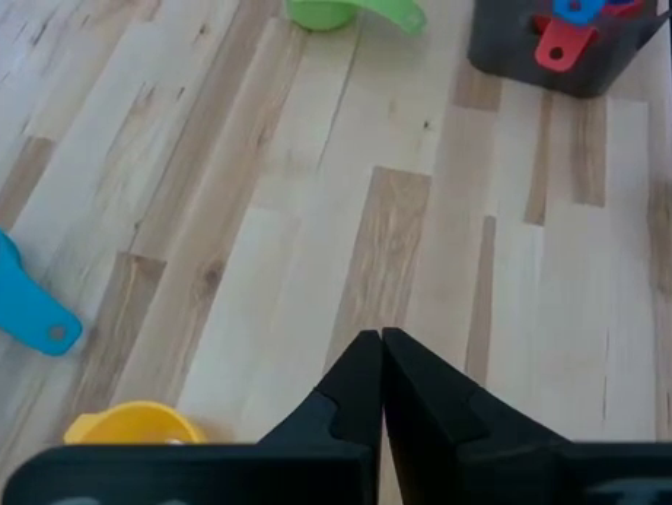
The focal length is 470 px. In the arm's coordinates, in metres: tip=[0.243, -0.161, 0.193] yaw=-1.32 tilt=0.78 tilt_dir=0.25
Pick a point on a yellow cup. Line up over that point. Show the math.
Yellow cup: pixel (137, 422)
Going straight down, the gripper lands at: (351, 435)
Gap right in the picture ≈ -0.127 m
Gap up in the picture ≈ 0.005 m
Picture right, in the arm's axes = (cos(yaw), sin(yaw)) = (cos(-1.32), sin(-1.32)) = (0.248, -0.969)
Picture up, in the arm's axes = (-sin(yaw), cos(yaw)) = (0.969, 0.248)
Move = gap right * picture right + gap up * picture up = -0.127 * (0.248, -0.969) + 0.005 * (0.969, 0.248) = (-0.027, 0.124) m
New position = tip + move = (0.243, -0.161) + (-0.027, 0.124) = (0.216, -0.037) m
Length of the move = sqrt((-0.027)^2 + 0.124^2) = 0.127 m
Lined up before the move (within 0.02 m)? 0.127 >= 0.02, so no
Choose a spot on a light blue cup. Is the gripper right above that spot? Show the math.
Light blue cup: pixel (2, 292)
Going straight down, the gripper lands at: (351, 435)
Gap right in the picture ≈ -0.229 m
Gap up in the picture ≈ 0.085 m
Picture right, in the arm's axes = (cos(yaw), sin(yaw)) = (cos(-1.32), sin(-1.32)) = (0.248, -0.969)
Picture up, in the arm's axes = (-sin(yaw), cos(yaw)) = (0.969, 0.248)
Move = gap right * picture right + gap up * picture up = -0.229 * (0.248, -0.969) + 0.085 * (0.969, 0.248) = (0.026, 0.243) m
New position = tip + move = (0.243, -0.161) + (0.026, 0.243) = (0.269, 0.082) m
Length of the move = sqrt(0.026^2 + 0.243^2) = 0.244 m
Lined up (within 0.02 m)? 0.244 >= 0.02, so no
